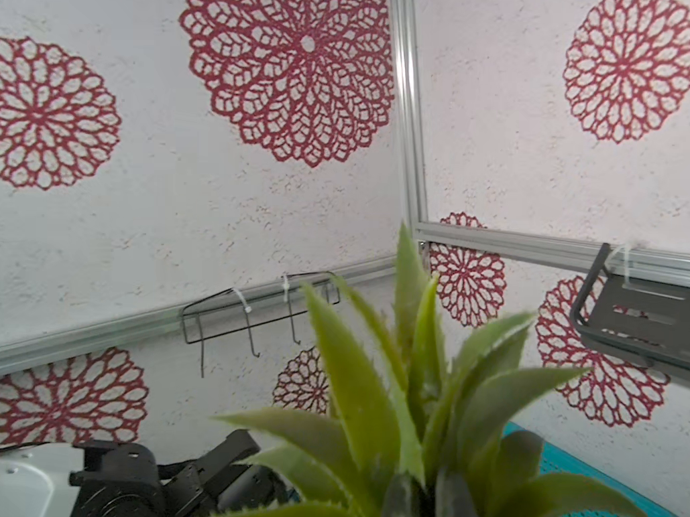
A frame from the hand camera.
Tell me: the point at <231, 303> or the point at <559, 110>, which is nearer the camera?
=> point at <559, 110>
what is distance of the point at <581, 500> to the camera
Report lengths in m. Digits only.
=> 0.088
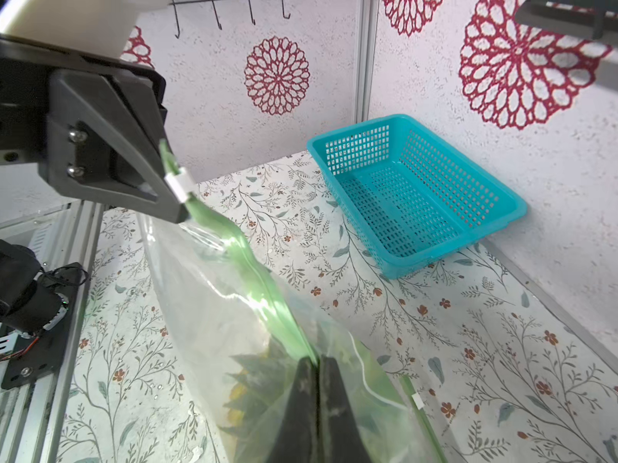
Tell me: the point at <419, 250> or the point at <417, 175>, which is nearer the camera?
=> point at <419, 250>
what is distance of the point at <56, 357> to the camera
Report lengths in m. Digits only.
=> 0.416
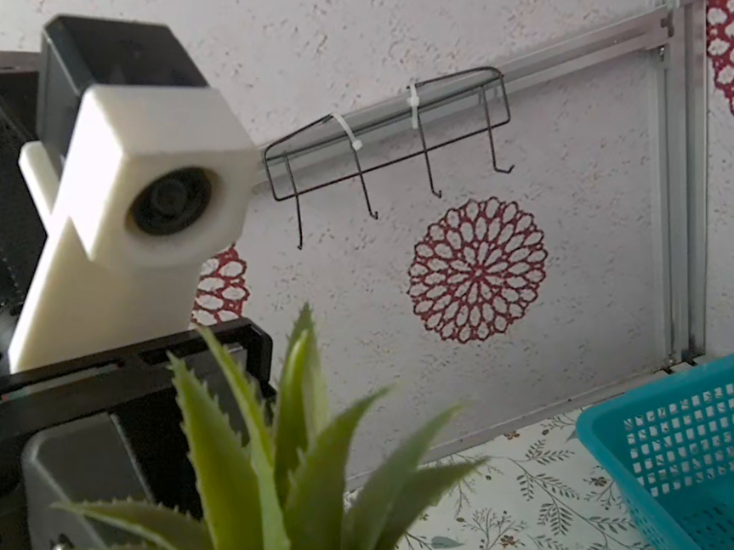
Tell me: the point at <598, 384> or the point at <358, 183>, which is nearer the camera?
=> point at <358, 183>
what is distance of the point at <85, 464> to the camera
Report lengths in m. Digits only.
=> 0.124
